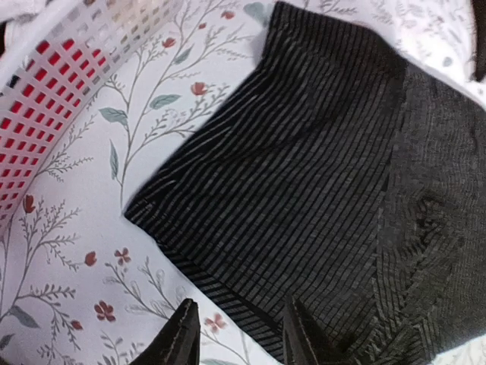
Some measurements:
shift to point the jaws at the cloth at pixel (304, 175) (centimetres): right 4.0; up 1.9
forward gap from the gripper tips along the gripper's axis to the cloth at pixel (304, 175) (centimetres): 8.7
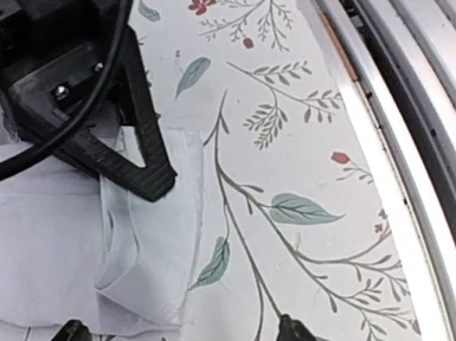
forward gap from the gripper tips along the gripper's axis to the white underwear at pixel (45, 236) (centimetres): 9.2
